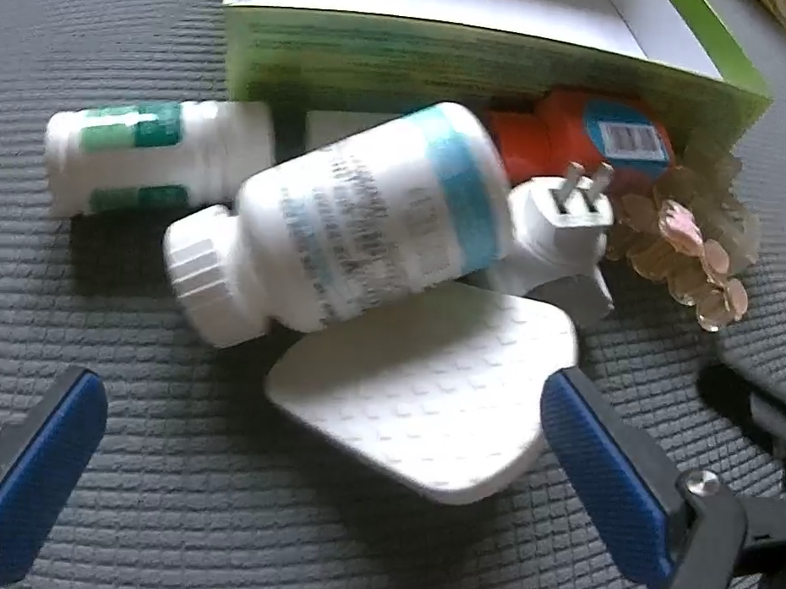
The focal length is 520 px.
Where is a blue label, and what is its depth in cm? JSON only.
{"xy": [465, 191], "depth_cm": 13.7}
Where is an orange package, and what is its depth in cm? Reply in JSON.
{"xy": [582, 133], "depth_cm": 18.9}
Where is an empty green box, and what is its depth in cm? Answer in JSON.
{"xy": [464, 62], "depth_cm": 19.3}
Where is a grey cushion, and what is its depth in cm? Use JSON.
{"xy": [33, 28], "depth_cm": 24.5}
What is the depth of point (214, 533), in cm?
13.8
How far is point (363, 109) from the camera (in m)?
0.213
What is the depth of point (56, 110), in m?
0.216
